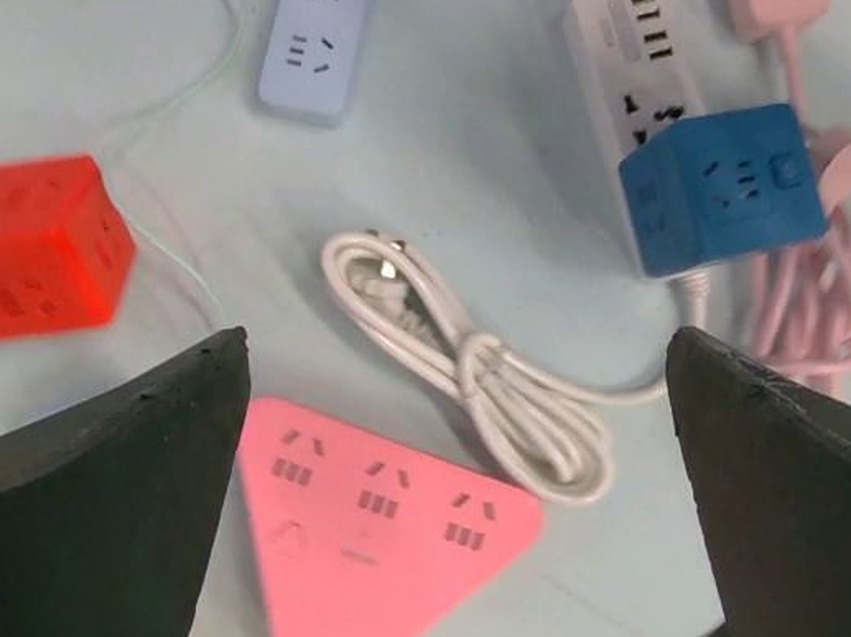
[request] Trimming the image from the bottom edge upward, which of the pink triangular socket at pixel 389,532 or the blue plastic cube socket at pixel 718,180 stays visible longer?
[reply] the blue plastic cube socket
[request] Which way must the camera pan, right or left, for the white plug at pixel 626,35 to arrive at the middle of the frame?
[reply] right
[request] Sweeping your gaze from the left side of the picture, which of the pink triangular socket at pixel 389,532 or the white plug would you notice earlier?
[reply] the pink triangular socket
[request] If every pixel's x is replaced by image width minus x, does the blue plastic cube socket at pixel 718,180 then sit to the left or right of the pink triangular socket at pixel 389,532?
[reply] left
